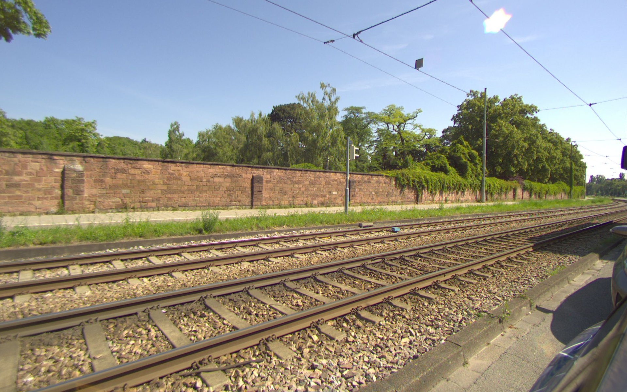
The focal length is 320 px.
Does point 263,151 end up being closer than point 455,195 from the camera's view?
No

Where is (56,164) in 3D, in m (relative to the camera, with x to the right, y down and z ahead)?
(-8.57, -0.90, 11.00)

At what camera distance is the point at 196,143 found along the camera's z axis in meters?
67.9

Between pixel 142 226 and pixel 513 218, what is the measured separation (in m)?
19.0

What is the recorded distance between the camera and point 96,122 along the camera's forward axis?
6568cm

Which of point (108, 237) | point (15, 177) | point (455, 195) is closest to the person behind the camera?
point (108, 237)

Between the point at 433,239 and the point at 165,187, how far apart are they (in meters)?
10.4

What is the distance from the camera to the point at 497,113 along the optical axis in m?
48.2

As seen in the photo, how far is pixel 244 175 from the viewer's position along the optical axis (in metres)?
15.6

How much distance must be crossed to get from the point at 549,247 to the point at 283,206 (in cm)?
1142

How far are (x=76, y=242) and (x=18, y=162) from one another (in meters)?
6.10

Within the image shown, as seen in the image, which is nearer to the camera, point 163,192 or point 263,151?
point 163,192

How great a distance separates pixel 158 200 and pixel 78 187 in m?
2.68

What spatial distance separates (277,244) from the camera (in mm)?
8452

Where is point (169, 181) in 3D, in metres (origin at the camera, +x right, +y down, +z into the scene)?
(-5.76, -0.44, 13.41)

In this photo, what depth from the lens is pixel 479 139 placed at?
47225 millimetres

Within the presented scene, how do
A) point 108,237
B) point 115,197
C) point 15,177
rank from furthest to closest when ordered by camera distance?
point 115,197, point 15,177, point 108,237

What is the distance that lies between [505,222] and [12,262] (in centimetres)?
1732

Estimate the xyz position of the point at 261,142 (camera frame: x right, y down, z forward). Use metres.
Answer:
(-6.93, -6.92, 47.40)

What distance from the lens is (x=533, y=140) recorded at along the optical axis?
4681 cm

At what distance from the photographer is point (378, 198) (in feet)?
72.8

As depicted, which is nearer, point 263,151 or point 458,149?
point 458,149

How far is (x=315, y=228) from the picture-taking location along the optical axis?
35.0 ft
